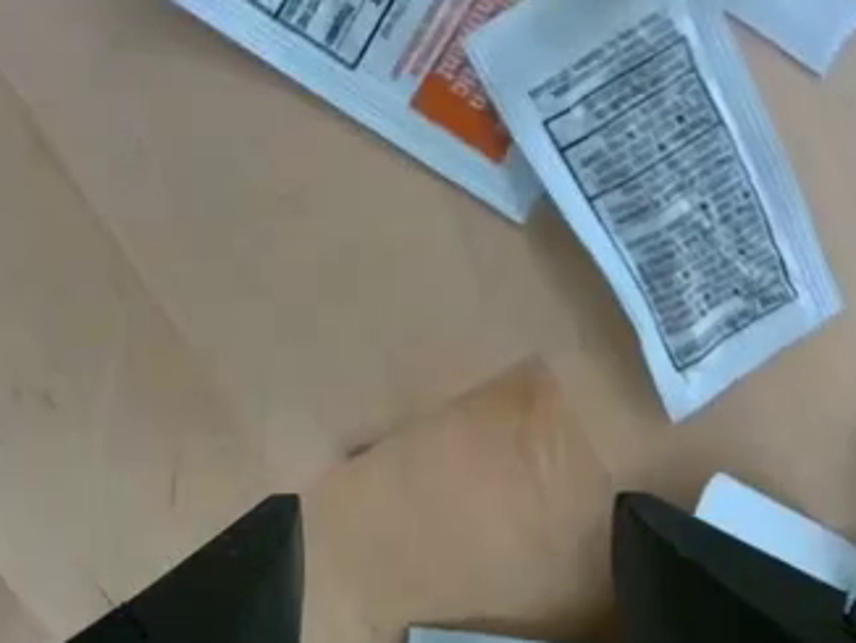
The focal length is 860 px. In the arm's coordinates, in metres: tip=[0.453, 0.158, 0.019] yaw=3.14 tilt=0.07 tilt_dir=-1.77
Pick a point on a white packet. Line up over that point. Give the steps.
White packet: at (615, 74)
Where the gripper would land: (464, 471)
Error right in the picture ≈ 0.019 m
Error up in the picture ≈ 0.058 m
Picture right, in the arm's axes = (cos(yaw), sin(yaw)) = (cos(3.14), sin(3.14)) = (-1.000, 0.002)
Picture up, in the arm's axes = (-sin(yaw), cos(yaw)) = (-0.002, -1.000)
Move = error right × picture right + error up × picture up = 0.019 × (-1.000, 0.002) + 0.058 × (-0.002, -1.000) = (-0.019, -0.058) m
Goal = tip + move = (0.453, 0.158) + (-0.019, -0.058) = (0.434, 0.100) m
Length of the move = √((-0.019)² + (-0.058)²) = 0.061 m
Lined up before moving (within 0.02 m)? 0.061 ≥ 0.02, so no
